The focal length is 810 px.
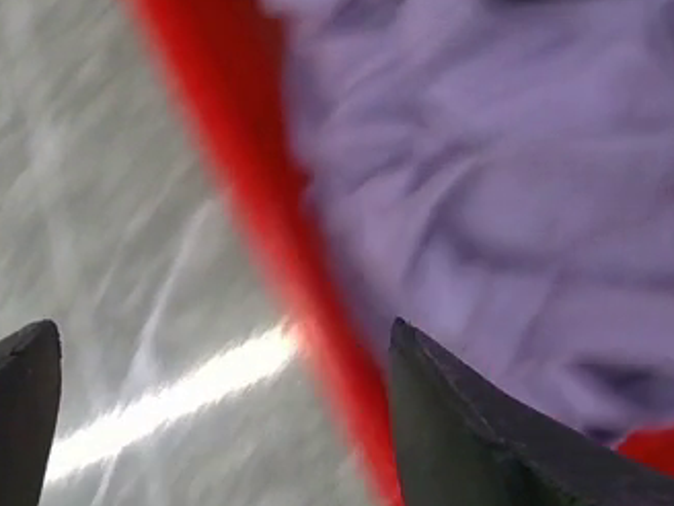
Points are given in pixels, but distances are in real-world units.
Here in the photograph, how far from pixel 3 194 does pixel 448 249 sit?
238 mm

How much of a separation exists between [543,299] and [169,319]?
175mm

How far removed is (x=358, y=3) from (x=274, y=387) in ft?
0.543

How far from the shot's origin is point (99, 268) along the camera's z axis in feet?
1.216

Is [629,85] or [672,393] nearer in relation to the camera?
[629,85]

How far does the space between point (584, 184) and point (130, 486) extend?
0.241 m

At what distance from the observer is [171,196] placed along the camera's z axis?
1.192 feet

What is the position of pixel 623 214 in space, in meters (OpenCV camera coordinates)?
(0.087, -0.012, 0.258)

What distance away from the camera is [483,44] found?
0.853 feet

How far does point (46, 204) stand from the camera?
14.84 inches

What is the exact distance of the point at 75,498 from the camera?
37.1 centimetres

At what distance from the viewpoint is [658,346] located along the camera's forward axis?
0.273 meters

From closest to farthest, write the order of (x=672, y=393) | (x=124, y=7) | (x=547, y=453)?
(x=547, y=453) < (x=672, y=393) < (x=124, y=7)

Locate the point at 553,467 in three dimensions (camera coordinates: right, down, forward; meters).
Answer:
(0.022, 0.022, 0.086)

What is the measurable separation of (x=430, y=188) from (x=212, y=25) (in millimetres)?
111

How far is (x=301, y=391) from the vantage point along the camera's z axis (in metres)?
0.350

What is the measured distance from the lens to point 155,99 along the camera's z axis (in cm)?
36.6

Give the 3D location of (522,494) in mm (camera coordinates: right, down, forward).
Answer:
(18, 23, 80)

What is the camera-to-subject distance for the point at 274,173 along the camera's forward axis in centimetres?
28.3

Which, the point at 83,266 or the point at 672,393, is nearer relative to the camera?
the point at 672,393

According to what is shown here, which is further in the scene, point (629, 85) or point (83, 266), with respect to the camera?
point (83, 266)

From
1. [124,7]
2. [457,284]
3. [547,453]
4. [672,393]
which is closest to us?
[547,453]

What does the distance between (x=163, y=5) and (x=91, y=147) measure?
114 mm
